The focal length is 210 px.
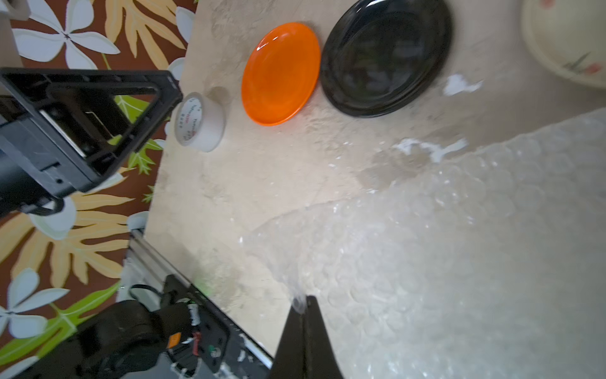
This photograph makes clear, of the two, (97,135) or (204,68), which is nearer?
(97,135)

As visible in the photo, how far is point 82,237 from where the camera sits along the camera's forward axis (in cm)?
47.9

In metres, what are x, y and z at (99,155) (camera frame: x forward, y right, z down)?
(0.138, -0.131, -0.020)

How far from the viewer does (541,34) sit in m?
0.20

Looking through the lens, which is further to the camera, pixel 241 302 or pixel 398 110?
pixel 241 302

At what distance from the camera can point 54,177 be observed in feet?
0.45

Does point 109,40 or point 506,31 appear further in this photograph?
point 109,40

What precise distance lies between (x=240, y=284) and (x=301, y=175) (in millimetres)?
196

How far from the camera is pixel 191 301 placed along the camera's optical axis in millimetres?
394

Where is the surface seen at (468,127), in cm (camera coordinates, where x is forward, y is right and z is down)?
(21.6, 17.0, -5.8)

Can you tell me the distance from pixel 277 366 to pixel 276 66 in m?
0.38

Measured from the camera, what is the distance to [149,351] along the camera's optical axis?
0.30 m

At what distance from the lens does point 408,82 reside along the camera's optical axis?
0.24 metres

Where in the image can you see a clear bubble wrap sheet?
(459,246)

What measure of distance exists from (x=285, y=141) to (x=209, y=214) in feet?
0.67

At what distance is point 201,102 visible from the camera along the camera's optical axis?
1.257 feet

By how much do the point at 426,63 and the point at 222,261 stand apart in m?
0.40

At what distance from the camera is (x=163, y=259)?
0.47 meters
